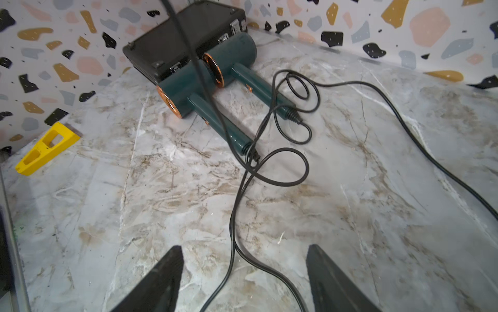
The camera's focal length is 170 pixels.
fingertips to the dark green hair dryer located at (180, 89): 331 millimetres
